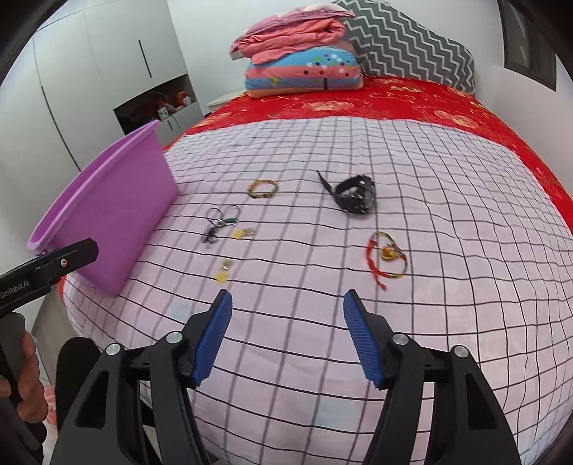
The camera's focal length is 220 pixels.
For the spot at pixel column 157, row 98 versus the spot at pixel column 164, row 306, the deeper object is the spot at pixel column 157, row 98.
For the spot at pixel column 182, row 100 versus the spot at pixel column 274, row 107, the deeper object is the spot at pixel column 182, row 100.
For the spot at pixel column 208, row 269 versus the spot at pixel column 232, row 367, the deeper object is the spot at pixel column 208, row 269.
